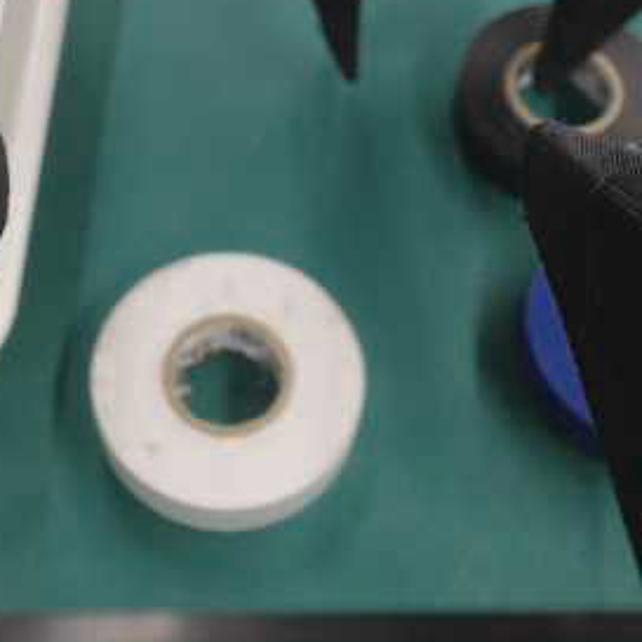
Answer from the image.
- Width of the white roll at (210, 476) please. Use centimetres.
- 7.5 centimetres
